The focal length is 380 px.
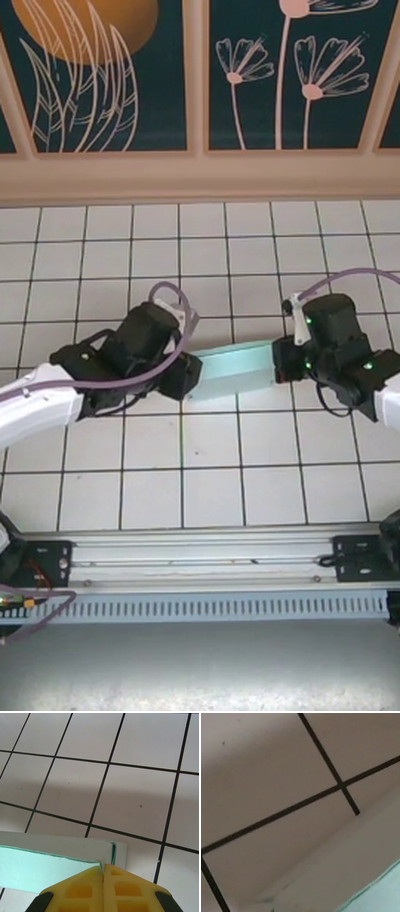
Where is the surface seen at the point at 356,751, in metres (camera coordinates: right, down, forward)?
(0.038, -0.041, 0.259)

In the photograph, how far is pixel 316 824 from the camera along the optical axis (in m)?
0.240

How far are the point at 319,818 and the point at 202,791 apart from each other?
7.3 cm

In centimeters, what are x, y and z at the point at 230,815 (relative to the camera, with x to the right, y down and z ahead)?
(-4.2, 0.2, 23.4)

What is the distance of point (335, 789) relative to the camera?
249mm

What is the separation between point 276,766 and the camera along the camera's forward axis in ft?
0.813

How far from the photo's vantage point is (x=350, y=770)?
0.254 meters

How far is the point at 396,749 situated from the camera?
0.867 feet

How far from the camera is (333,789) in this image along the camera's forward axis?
0.816ft

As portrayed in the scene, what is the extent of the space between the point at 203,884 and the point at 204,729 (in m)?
0.097

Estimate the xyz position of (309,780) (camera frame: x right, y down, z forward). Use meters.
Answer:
(0.006, -0.020, 0.248)

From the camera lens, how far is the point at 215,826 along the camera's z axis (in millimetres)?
230

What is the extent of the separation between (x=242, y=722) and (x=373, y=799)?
9.9cm

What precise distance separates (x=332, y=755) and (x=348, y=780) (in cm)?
2.0

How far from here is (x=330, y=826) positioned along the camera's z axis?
0.240 metres

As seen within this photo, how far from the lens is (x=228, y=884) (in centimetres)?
22.1
